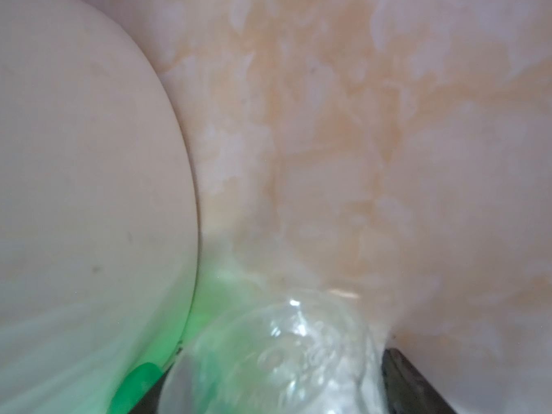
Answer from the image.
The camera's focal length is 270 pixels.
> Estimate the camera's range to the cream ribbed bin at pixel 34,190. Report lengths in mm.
approximately 74 millimeters
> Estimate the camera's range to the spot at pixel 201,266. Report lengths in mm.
approximately 132 millimeters
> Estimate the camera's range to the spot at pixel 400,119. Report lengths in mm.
approximately 85 millimeters
